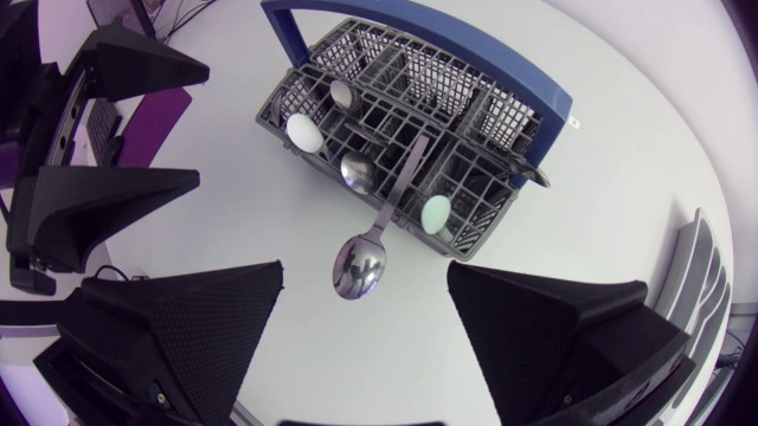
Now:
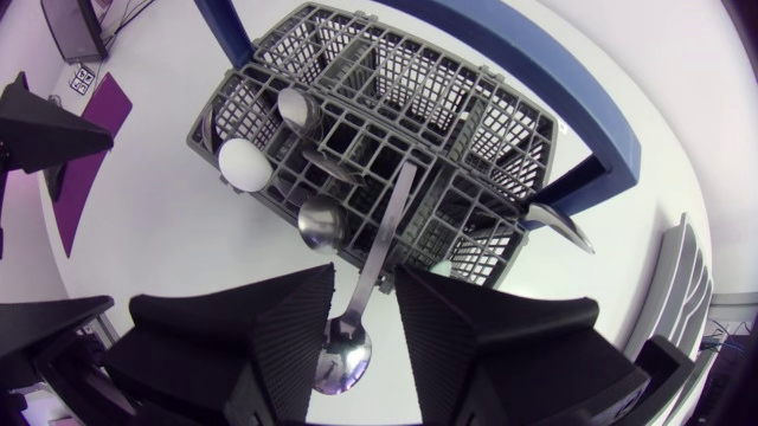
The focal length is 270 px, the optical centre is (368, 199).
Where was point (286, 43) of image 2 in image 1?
[333, 49]
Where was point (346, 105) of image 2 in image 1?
[379, 95]
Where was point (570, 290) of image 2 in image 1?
[579, 265]
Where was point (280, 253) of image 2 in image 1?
[325, 213]
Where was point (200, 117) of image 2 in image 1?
[268, 102]
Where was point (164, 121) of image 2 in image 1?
[227, 107]
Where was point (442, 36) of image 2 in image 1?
hidden
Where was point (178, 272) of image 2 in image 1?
[233, 231]
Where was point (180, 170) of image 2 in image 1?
[242, 147]
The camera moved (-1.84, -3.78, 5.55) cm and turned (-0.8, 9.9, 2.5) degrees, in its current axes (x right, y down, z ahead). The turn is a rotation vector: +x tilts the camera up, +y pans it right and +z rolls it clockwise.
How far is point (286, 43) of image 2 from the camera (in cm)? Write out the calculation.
Same point in image 1: (333, 49)
Lens distortion: too large to triangulate
Depth by eye ≈ 17.5 cm
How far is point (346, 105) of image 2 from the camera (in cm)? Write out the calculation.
Same point in image 1: (379, 95)
Lens distortion: small
Corrected for the turn = (379, 95) rotated by (0.8, -9.9, -2.5) degrees = (327, 90)
Shift in x = 327 − 346 = -19 px
Pixels from centre = 327 − 368 = -41 px
Depth = (focal length × move right − pixels from centre × move ahead) ÷ shift = (270 × (-1.84) − (-41) × 5.55) ÷ (-19) = (-496.8 − (-227.55)) ÷ (-19) = -269.25 ÷ (-19) = 14.2 cm
